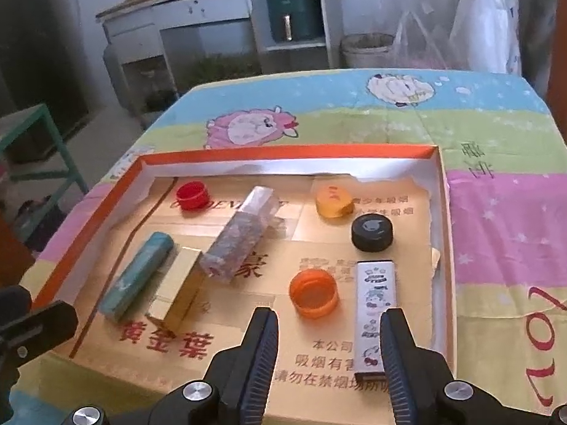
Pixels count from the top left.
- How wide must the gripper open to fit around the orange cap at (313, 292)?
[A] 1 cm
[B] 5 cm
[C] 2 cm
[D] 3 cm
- D
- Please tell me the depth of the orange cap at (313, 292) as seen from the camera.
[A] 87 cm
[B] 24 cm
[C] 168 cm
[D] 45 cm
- B
